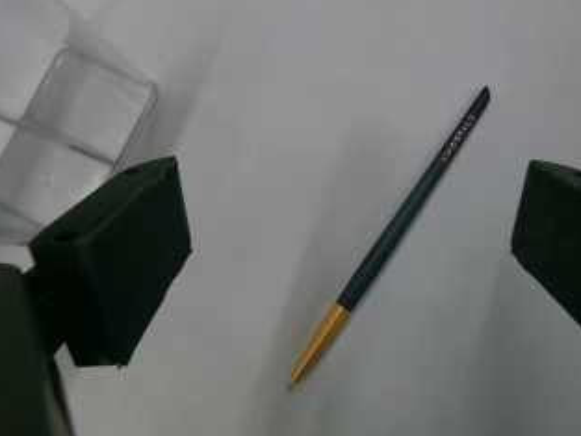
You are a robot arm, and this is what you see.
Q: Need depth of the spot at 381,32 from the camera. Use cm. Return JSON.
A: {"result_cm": 17.6}
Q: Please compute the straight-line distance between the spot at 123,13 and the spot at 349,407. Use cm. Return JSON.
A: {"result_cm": 20.9}
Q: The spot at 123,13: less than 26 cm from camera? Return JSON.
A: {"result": true}
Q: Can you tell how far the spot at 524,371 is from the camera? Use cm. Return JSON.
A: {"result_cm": 14.7}
